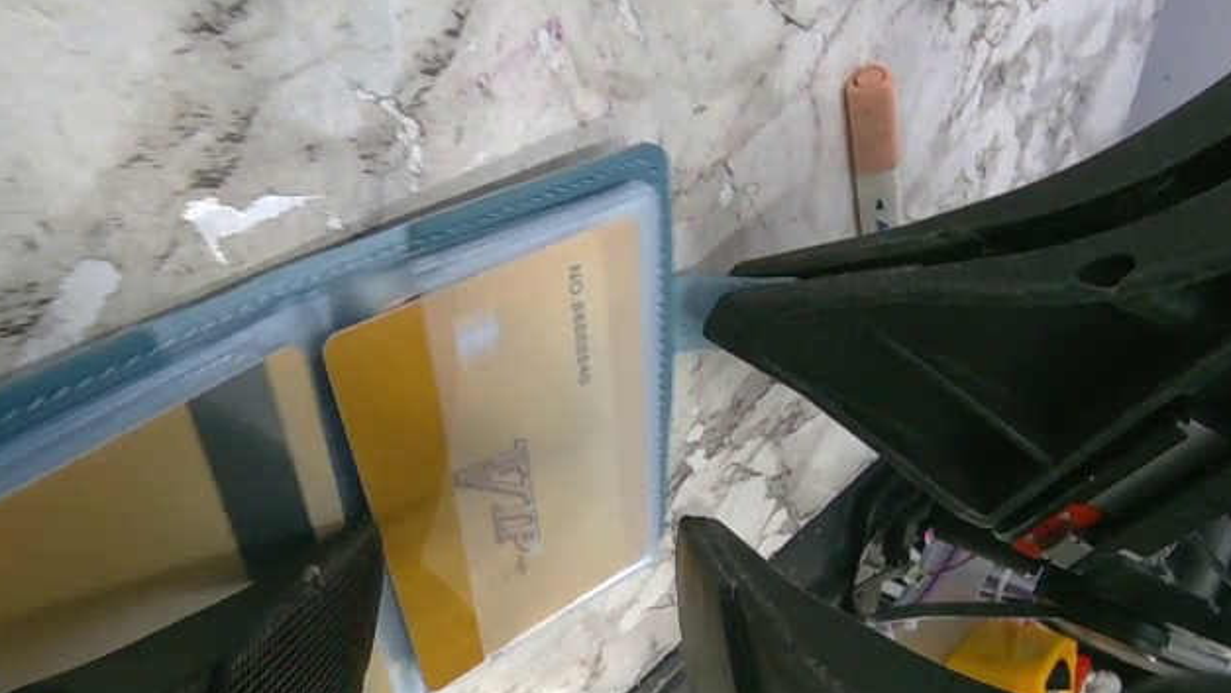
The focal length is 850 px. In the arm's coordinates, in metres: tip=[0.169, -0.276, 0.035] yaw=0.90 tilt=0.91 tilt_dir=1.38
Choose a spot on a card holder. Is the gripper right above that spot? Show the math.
Card holder: at (8, 534)
Spot straight below the gripper: (462, 499)
Error right in the image ≈ -0.069 m
Error up in the image ≈ 0.028 m (measured in the arm's xy plane; from this camera angle, the point appears below the landing spot)
Image right, in the arm's axes = (cos(yaw), sin(yaw)) = (cos(0.90), sin(0.90)) = (0.622, 0.783)
Image up, in the arm's axes = (-sin(yaw), cos(yaw)) = (-0.783, 0.622)
Move = error right × image right + error up × image up = -0.069 × (0.622, 0.783) + 0.028 × (-0.783, 0.622) = (-0.065, -0.037) m
Goal = tip + move = (0.169, -0.276) + (-0.065, -0.037) = (0.104, -0.313) m
Distance to move = √((-0.065)² + (-0.037)²) = 0.075 m
Lined up (within 0.02 m)? 0.075 ≥ 0.02, so no
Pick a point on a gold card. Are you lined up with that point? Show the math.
Gold card: at (489, 379)
Spot straight below the gripper: (462, 499)
Error right in the image ≈ 0.008 m
Error up in the image ≈ 0.023 m
Image right, in the arm's axes = (cos(yaw), sin(yaw)) = (cos(0.90), sin(0.90)) = (0.622, 0.783)
Image up, in the arm's axes = (-sin(yaw), cos(yaw)) = (-0.783, 0.622)
Move = error right × image right + error up × image up = 0.008 × (0.622, 0.783) + 0.023 × (-0.783, 0.622) = (-0.013, 0.021) m
Goal = tip + move = (0.169, -0.276) + (-0.013, 0.021) = (0.156, -0.255) m
Distance to move = √((-0.013)² + 0.021²) = 0.025 m
Lined up (within 0.02 m)? 0.025 ≥ 0.02, so no
